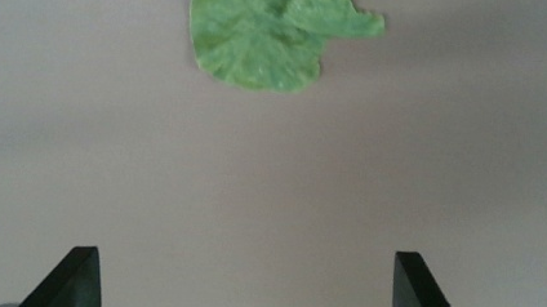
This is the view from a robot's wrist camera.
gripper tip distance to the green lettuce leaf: 247 millimeters
